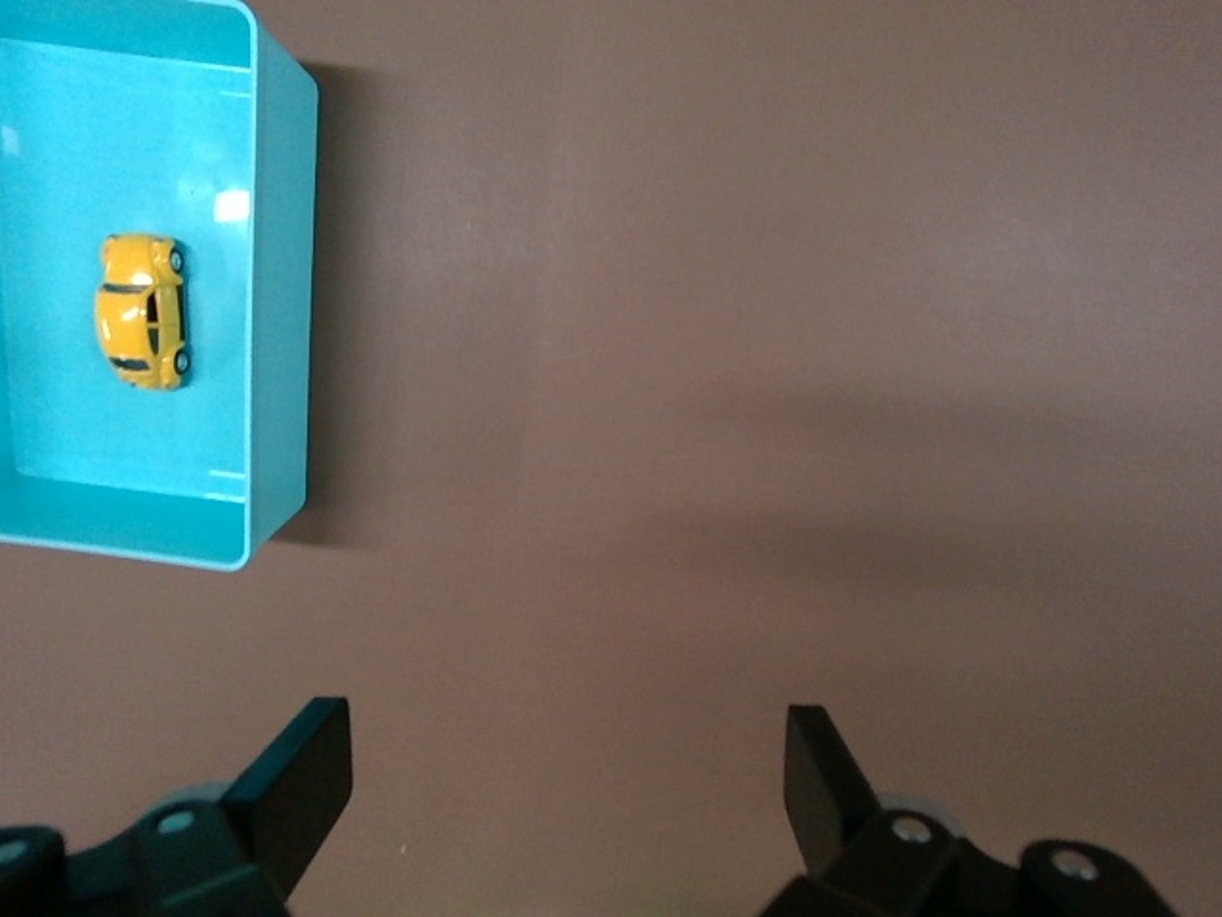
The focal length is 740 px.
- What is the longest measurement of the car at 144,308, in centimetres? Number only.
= 10.2
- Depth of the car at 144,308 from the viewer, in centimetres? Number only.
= 48.6
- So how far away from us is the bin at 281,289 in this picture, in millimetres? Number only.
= 462
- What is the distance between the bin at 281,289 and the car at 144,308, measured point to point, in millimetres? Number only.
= 105
